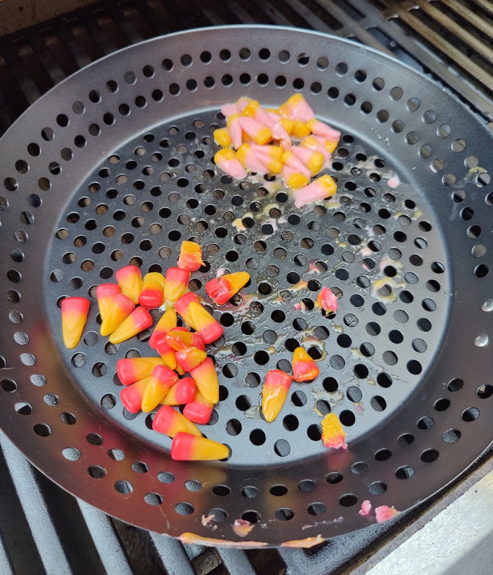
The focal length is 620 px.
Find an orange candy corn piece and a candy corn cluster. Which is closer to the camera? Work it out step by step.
Orange candy corn piece: pixel (196, 448), depth ≈ 26.7 cm
Candy corn cluster: pixel (278, 145), depth ≈ 34.4 cm
Comparison: 26.7 < 34.4
Closer to the camera: orange candy corn piece
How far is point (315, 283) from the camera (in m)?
0.305
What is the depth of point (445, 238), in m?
0.317
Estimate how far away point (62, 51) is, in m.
0.375
